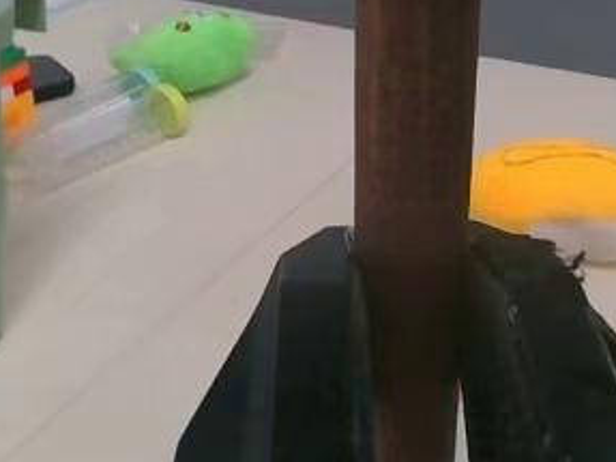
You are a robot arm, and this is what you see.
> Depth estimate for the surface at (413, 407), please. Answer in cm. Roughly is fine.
approx. 9 centimetres
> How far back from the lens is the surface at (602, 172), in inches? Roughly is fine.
approx. 15 inches
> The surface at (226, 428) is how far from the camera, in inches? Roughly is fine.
approx. 3 inches
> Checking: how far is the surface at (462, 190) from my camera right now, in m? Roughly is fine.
approx. 0.08 metres
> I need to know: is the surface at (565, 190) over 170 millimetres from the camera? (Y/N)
Y
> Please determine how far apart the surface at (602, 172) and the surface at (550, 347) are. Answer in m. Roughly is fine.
approx. 0.34 metres
